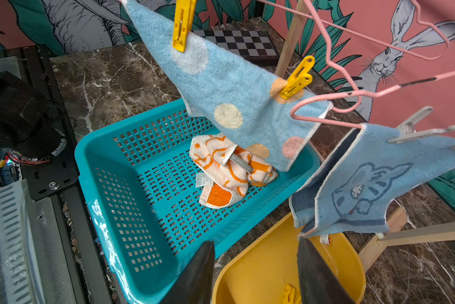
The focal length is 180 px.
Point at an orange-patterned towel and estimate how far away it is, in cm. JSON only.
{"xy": [212, 149], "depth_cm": 38.5}
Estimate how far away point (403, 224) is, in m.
0.434
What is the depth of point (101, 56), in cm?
50.9
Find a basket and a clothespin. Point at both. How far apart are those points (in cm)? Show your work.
Basket: pixel (152, 222), depth ≈ 33.9 cm
Clothespin: pixel (300, 78), depth ≈ 20.1 cm
Gap in the image plane ≈ 31.0 cm
Depth gap = 33.9 - 20.1 = 13.8 cm
Distance = √(gap in the image plane² + depth gap²) = √(31.0² + 13.8²) = 33.9 cm
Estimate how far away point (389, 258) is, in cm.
40.2
